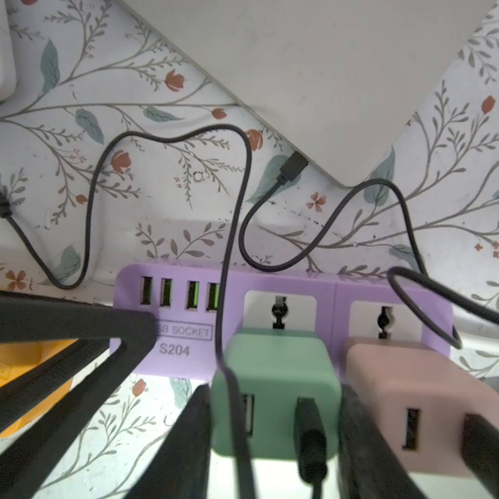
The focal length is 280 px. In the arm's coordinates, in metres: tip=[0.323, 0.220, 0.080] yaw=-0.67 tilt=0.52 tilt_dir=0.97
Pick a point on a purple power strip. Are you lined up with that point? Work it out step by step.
Purple power strip: pixel (182, 356)
Going straight down, the gripper lands at: (275, 403)
Gap right in the image ≈ -0.044 m
Gap up in the image ≈ 0.004 m
Image right, in the arm's axes = (cos(yaw), sin(yaw)) = (cos(-0.67), sin(-0.67)) = (0.784, -0.621)
Image up, in the arm's axes = (-sin(yaw), cos(yaw)) = (0.621, 0.784)
Move = gap right * image right + gap up * image up = -0.044 * (0.784, -0.621) + 0.004 * (0.621, 0.784) = (-0.032, 0.030) m
Goal = tip + move = (0.323, 0.220) + (-0.032, 0.030) = (0.291, 0.250) m
Distance to move = sqrt((-0.032)^2 + 0.030^2) = 0.044 m
Lined up (within 0.02 m)? 0.044 >= 0.02, so no
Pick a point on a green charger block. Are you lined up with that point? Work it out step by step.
Green charger block: pixel (282, 366)
Going straight down, the gripper lands at: (275, 403)
Gap right in the image ≈ 0.002 m
Gap up in the image ≈ 0.015 m
Image right, in the arm's axes = (cos(yaw), sin(yaw)) = (cos(-0.67), sin(-0.67)) = (0.784, -0.621)
Image up, in the arm's axes = (-sin(yaw), cos(yaw)) = (0.621, 0.784)
Move = gap right * image right + gap up * image up = 0.002 * (0.784, -0.621) + 0.015 * (0.621, 0.784) = (0.011, 0.011) m
Goal = tip + move = (0.323, 0.220) + (0.011, 0.011) = (0.334, 0.231) m
Distance to move = sqrt(0.011^2 + 0.011^2) = 0.016 m
Lined up (within 0.02 m)? 0.016 < 0.02, so yes
